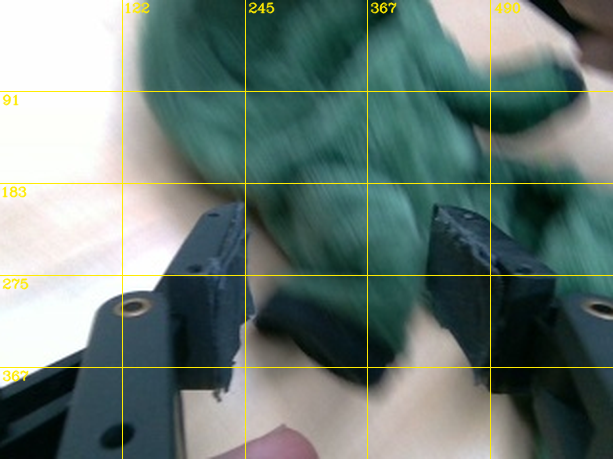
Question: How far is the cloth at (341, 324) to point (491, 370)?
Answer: 0.056 m

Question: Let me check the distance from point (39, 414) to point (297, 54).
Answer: 0.183 m

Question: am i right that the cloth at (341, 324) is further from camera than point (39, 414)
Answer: Yes

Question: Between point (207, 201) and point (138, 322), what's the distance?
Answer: 0.106 m

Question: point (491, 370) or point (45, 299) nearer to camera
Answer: Point (491, 370)

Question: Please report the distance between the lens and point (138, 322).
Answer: 0.067 m

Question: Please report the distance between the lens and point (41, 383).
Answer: 0.066 m

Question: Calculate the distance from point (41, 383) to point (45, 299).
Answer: 0.071 m

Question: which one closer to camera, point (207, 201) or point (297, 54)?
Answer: Point (207, 201)

